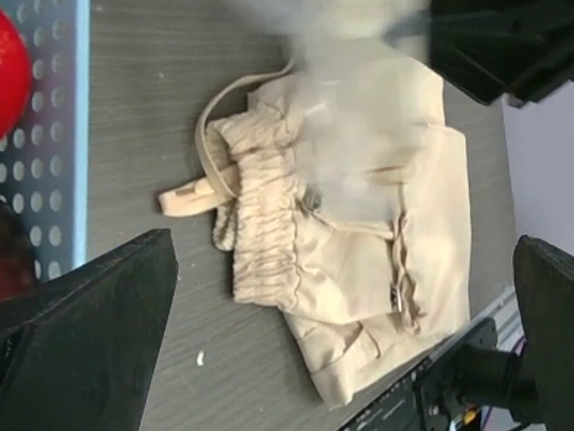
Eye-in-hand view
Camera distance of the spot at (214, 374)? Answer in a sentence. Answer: The distance between the lens and the spot at (214, 374) is 40.5 cm.
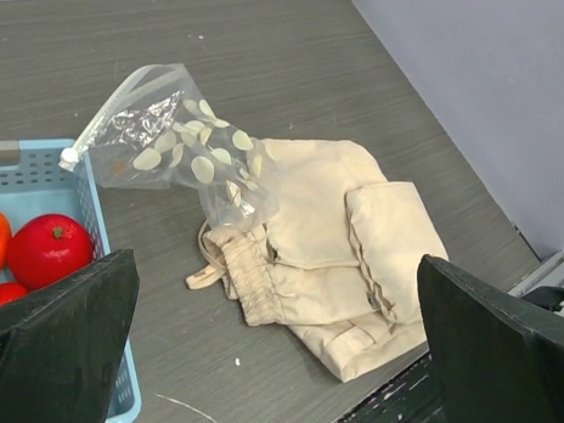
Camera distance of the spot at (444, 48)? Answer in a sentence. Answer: The distance between the lens and the spot at (444, 48) is 93.6 cm.
